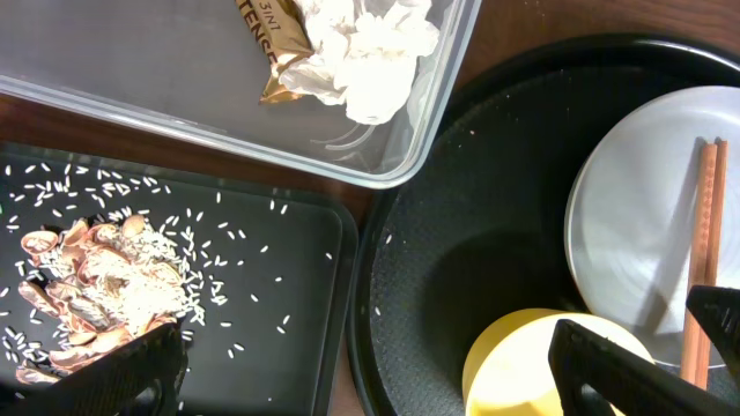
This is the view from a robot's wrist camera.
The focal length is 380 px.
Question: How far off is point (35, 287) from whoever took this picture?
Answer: Roughly 9.5 inches.

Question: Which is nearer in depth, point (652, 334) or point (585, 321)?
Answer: Point (585, 321).

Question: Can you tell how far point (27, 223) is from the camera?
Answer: Roughly 9.5 inches.

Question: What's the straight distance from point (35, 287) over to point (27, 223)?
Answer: Roughly 1.6 inches.

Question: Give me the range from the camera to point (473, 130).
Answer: Roughly 10.0 inches.

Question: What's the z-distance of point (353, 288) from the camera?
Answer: Roughly 10.0 inches.

